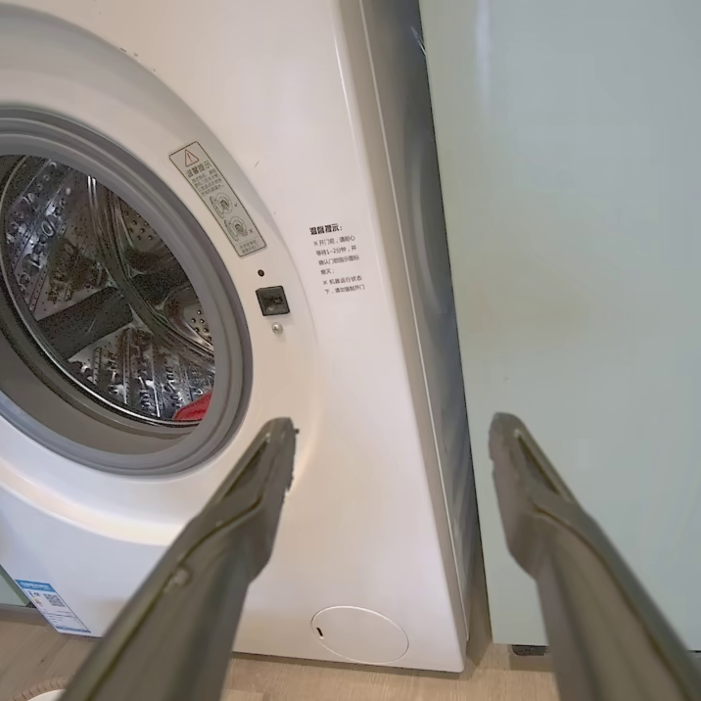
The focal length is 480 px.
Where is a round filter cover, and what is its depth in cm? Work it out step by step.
Position in the image: (359, 633)
Edge pixels: (314, 630), (407, 639)
Size in the image = sqrt((407 - 314)^2 + (639 - 630)^2) = 93 px
Actual size ≈ 10.6 cm
Depth = focal length * actual size / size in the image = 480 * 10.6 / 93 = 54.7 cm
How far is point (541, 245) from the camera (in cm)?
30.1
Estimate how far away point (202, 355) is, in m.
0.763
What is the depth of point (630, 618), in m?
0.062
